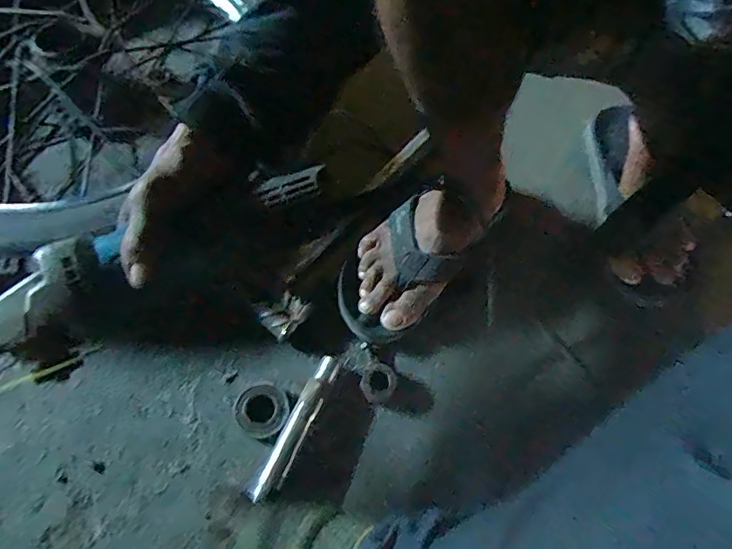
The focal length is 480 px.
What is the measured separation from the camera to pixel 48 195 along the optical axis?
0.54 metres

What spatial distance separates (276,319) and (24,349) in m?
0.21

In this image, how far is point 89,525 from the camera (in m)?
0.40

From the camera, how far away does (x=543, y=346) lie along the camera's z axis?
1.653ft

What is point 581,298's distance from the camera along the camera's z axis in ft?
1.72

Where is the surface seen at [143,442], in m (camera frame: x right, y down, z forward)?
(-0.202, 0.153, 0.436)

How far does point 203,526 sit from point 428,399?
0.738 ft

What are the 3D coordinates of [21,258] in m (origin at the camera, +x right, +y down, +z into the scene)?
(-0.304, -0.014, 0.422)

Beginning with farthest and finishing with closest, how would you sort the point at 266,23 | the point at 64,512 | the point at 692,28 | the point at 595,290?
the point at 595,290
the point at 64,512
the point at 266,23
the point at 692,28

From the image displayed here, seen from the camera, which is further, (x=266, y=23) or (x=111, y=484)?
(x=111, y=484)

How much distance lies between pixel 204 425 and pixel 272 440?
0.07 metres

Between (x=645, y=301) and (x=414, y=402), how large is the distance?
0.27 meters

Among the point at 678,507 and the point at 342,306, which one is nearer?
the point at 678,507

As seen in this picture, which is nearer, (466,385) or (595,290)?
(466,385)

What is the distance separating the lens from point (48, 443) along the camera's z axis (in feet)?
1.41

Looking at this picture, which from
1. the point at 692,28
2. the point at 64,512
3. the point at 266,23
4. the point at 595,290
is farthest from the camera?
the point at 595,290

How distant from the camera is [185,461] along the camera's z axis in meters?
0.43

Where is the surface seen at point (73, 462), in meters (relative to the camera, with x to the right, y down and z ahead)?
(-0.259, 0.166, 0.423)

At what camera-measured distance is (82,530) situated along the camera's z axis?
40.1 cm

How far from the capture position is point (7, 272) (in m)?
0.42

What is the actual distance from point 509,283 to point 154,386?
0.38 metres

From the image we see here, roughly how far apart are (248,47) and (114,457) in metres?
0.36

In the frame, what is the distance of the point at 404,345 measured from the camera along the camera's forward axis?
0.49m
